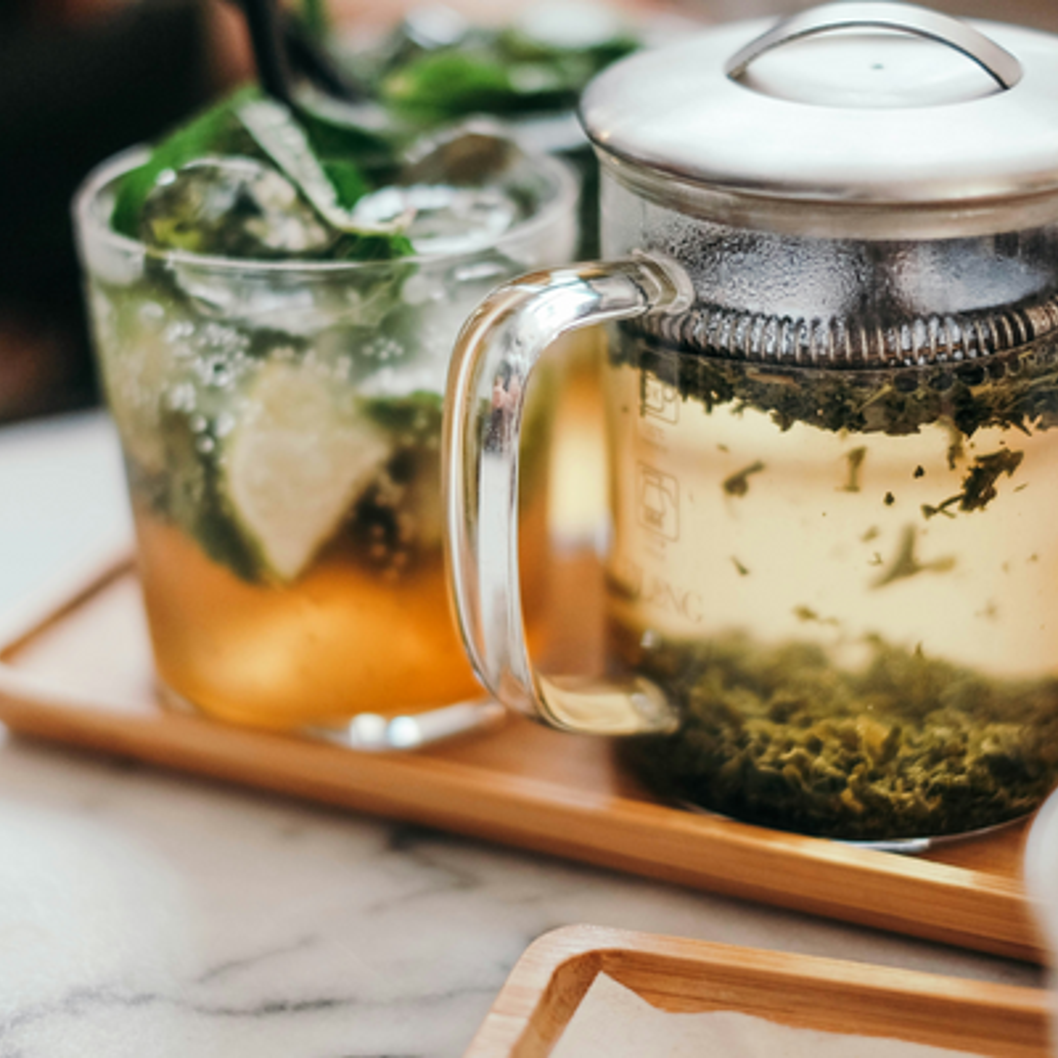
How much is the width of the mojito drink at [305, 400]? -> About 8.0 centimetres
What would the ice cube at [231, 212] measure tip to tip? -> About 3.3 centimetres
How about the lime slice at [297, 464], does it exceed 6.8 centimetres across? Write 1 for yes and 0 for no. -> 0
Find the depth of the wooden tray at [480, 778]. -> About 40.9 centimetres
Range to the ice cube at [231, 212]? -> About 40.5 centimetres
